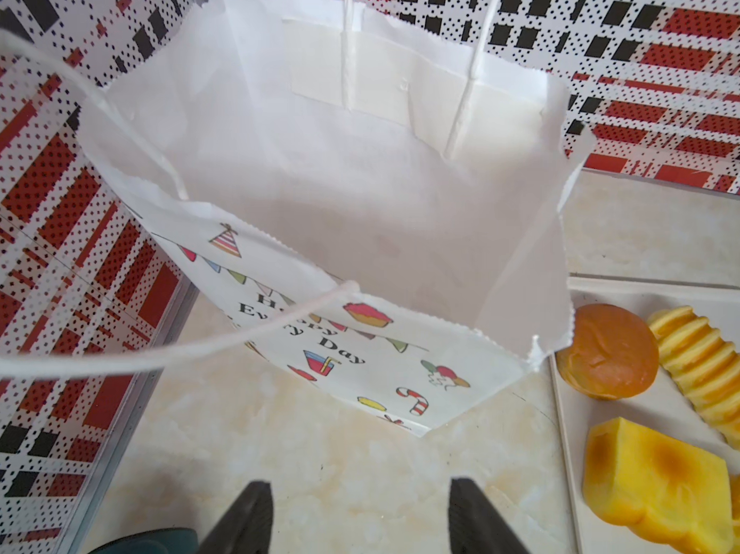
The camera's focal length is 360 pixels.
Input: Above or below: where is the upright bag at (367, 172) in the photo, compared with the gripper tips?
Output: above
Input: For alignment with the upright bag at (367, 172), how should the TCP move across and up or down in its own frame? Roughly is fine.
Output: right by 1 centimeter / up by 4 centimeters
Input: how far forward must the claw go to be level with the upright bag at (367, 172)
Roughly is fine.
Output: 22 centimeters
